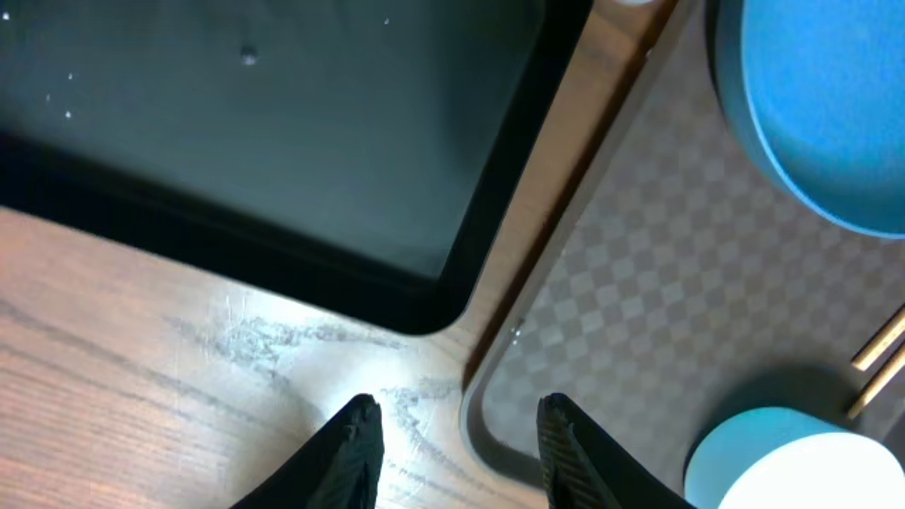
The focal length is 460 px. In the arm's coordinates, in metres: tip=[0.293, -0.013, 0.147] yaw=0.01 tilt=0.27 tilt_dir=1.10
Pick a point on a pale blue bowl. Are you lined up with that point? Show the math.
Pale blue bowl: pixel (809, 51)
Where the gripper would land: (417, 254)
Gap right in the image ~ 0.206 m
Gap up in the image ~ 0.109 m
Image right, in the arm's axes = (cos(yaw), sin(yaw)) = (cos(0.01), sin(0.01)) = (1.000, 0.010)
Image up, in the arm's axes = (-sin(yaw), cos(yaw)) = (-0.010, 1.000)
Move = gap right * image right + gap up * image up = 0.206 * (1.000, 0.010) + 0.109 * (-0.010, 1.000) = (0.205, 0.111) m
Goal = tip + move = (0.293, -0.013) + (0.205, 0.111) = (0.498, 0.098) m
Length of the move = sqrt(0.205**2 + 0.111**2) = 0.233 m
Lined up (within 0.02 m)? 0.233 >= 0.02, so no
